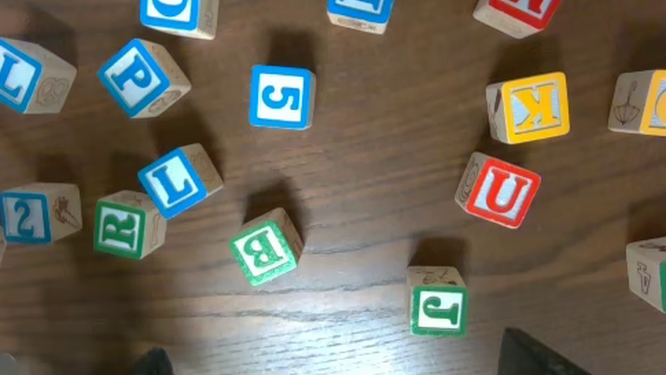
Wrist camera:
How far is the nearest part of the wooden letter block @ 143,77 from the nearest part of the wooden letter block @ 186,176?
0.022 m
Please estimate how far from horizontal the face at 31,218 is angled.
2 deg
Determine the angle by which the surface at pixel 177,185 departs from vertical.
90 deg
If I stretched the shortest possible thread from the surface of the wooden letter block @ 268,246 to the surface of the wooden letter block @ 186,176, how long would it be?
0.024 m
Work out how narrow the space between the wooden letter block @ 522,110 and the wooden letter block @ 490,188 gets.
0.008 m
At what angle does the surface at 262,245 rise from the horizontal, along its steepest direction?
1 deg
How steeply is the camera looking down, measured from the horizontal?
79 deg
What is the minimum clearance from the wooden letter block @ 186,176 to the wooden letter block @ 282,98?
0.038 m
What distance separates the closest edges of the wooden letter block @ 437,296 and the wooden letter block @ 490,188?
0.036 m
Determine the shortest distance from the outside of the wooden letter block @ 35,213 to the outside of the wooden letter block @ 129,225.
0.023 m
